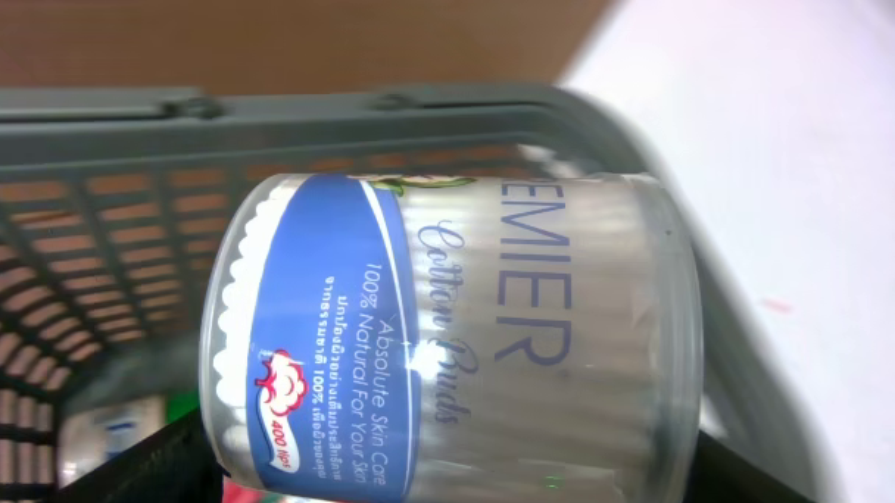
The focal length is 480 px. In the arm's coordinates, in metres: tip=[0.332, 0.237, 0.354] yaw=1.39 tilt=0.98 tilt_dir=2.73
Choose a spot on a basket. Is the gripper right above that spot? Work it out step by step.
Basket: at (105, 175)
Spot straight below the gripper: (422, 434)
Offset right in the image ≈ -0.122 m
Offset up in the image ≈ 0.131 m
Image right, in the arm's axes = (cos(yaw), sin(yaw)) = (cos(1.39), sin(1.39)) = (0.180, 0.984)
Image up, in the arm's axes = (-sin(yaw), cos(yaw)) = (-0.984, 0.180)
Move = offset right × image right + offset up × image up = -0.122 × (0.180, 0.984) + 0.131 × (-0.984, 0.180) = (-0.151, -0.096) m
Goal = tip + move = (0.332, 0.237) + (-0.151, -0.096) = (0.181, 0.141) m
Length of the move = √((-0.151)² + (-0.096)²) = 0.179 m
Lined up (within 0.02 m)? 0.179 ≥ 0.02, so no
